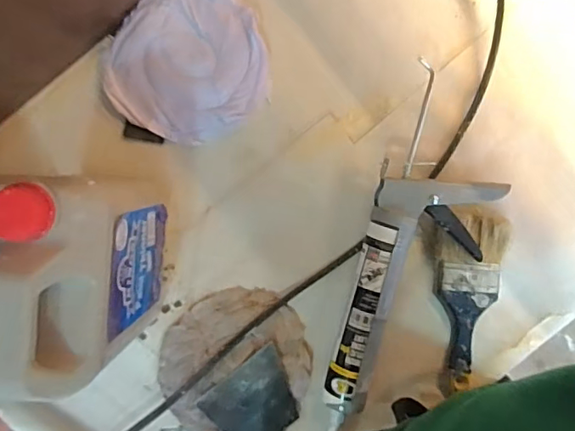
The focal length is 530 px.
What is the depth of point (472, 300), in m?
0.620
